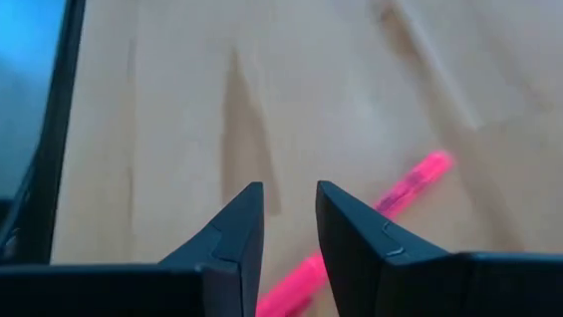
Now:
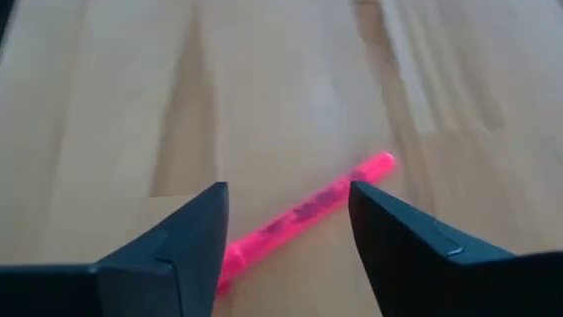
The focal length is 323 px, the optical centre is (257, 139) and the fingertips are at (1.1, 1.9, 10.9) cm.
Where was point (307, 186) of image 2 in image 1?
[368, 194]
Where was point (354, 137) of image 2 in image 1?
[402, 141]
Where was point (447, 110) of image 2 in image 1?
[490, 102]
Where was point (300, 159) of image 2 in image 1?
[356, 169]
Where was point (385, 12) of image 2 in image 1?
[406, 19]
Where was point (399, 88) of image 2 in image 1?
[434, 89]
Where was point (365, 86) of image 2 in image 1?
[401, 92]
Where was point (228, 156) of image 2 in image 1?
[287, 168]
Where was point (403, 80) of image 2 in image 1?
[436, 81]
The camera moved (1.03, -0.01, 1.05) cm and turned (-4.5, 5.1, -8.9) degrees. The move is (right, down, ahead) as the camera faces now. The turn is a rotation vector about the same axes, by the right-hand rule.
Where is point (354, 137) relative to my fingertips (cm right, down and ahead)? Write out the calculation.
In image 1: (402, 141)
Lens distortion: small
With the camera's turn undone = (402, 141) rotated by (4.5, -5.1, 8.9) degrees = (369, 136)
Parallax in x = 369 − 354 = 15 px
Pixels from centre = 369 − 257 = 112 px
Depth = (focal length × move right − pixels from centre × move ahead) / parallax = (323 × 1.03 − 112 × 1.05) / 15 = (332.69 − 117.6) / 15 = 215.09 / 15 = 14.3 cm
Right of the camera = (x − centre x) × depth / focal length = (354 − 257) × 14.3 / 323 = 4.3 cm
Down from the camera = (y − centre y) × depth / focal length = (137 − 139) × 14.3 / 323 = -0.1 cm
Offset = (right, down, depth) − fingertips = (4.3, -0.1, 14.3) − (1.1, 1.9, 10.9) = (3.2, -2.0, 3.4) cm
Between the fingers? no
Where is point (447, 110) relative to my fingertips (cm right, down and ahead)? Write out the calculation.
In image 1: (490, 102)
Lens distortion: small
With the camera's turn undone = (490, 102) rotated by (4.5, -5.1, 8.9) degrees = (455, 112)
Parallax in x = 455 − 447 = 8 px, too small to triangulate
Estimated depth ≈ 15.0 cm
Right of the camera = (x − centre x) × depth / focal length = (447 − 257) × 15.0 / 323 = 8.8 cm
Down from the camera = (y − centre y) × depth / focal length = (110 − 139) × 15.0 / 323 = -1.3 cm
Offset = (right, down, depth) − fingertips = (8.8, -1.3, 15.0) − (1.1, 1.9, 10.9) = (7.7, -3.2, 4.1) cm
Between the fingers? no
